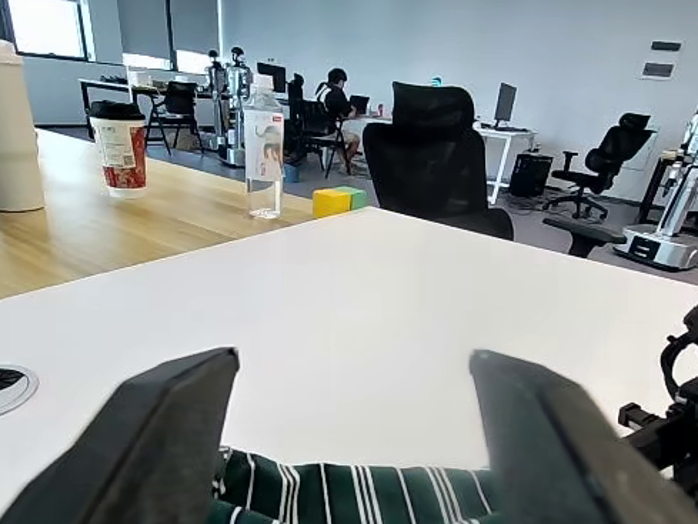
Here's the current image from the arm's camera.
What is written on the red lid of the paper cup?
The cup's lid is black, not red.

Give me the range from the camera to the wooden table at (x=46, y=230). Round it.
0.52 metres

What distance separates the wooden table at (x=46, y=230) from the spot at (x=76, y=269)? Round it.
0.13 metres

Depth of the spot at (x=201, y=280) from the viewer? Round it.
0.43 metres

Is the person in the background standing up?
No, the person is sitting at a desk.

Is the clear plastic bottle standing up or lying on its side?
Standing upright

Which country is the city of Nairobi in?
Kenya

